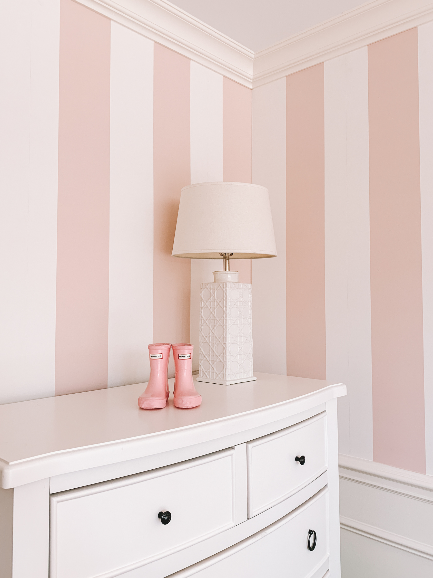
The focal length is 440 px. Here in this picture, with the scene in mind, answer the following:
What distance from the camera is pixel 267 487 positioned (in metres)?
1.03

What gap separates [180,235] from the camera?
1.35 meters

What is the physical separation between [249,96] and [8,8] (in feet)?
3.41

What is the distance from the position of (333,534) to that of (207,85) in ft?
5.36

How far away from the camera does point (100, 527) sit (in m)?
0.75

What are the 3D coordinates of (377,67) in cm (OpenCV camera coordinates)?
(58, -80, 155)

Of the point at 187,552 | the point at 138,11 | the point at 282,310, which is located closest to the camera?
the point at 187,552

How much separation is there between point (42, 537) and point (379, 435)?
1.19 metres

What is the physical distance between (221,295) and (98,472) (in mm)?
695

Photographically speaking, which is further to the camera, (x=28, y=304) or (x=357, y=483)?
(x=357, y=483)

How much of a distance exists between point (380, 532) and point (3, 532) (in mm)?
1283

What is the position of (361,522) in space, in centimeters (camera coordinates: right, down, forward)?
(51, 82, 154)

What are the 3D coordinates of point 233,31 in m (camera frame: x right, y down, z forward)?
(0.07, -1.01, 1.70)

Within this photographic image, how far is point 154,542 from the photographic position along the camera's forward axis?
0.81 meters

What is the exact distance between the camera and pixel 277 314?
5.94 feet

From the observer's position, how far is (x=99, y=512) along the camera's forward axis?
2.45 feet

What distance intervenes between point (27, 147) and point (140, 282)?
20.9 inches

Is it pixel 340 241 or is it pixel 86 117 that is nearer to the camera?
pixel 86 117

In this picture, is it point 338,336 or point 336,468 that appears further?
point 338,336

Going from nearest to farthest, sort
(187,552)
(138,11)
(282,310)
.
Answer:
(187,552), (138,11), (282,310)

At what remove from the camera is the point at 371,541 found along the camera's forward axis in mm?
1511

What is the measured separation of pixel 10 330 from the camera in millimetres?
1164

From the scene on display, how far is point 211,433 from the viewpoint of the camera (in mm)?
893
